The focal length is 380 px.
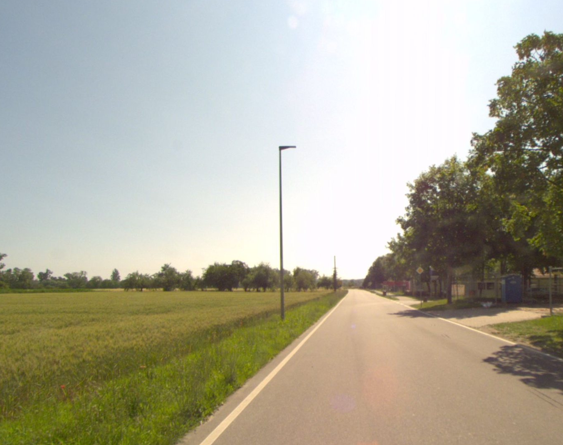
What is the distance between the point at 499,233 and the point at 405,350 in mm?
20153

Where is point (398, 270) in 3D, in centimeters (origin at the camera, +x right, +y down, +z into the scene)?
(2206, 869, 6724)

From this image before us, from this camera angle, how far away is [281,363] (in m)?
8.44

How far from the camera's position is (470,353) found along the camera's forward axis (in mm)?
8353

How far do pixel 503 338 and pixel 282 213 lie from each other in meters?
11.1

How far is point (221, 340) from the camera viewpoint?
12.2m

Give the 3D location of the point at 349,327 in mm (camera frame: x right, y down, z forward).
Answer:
(2847, 4278, 14904)

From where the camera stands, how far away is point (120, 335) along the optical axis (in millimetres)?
10593

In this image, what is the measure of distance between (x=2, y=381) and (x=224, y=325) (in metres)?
7.77

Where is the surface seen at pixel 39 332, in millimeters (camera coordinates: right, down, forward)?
(-7568, 3660, 13685)

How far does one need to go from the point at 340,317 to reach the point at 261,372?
13.2m

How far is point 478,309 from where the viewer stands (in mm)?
19855

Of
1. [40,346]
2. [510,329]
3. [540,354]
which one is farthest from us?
[510,329]

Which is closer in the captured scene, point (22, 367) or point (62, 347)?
point (22, 367)

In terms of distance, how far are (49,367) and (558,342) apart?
11.5m

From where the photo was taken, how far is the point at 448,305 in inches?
951

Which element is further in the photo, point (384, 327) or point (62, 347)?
point (384, 327)

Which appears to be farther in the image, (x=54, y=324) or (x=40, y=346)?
(x=54, y=324)

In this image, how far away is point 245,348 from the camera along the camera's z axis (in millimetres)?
8933

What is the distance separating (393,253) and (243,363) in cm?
6584

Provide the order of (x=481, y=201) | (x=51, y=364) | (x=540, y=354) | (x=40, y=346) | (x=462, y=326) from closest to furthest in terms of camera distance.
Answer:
(x=51, y=364) → (x=540, y=354) → (x=40, y=346) → (x=462, y=326) → (x=481, y=201)

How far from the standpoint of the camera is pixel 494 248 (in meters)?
24.6

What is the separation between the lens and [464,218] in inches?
876
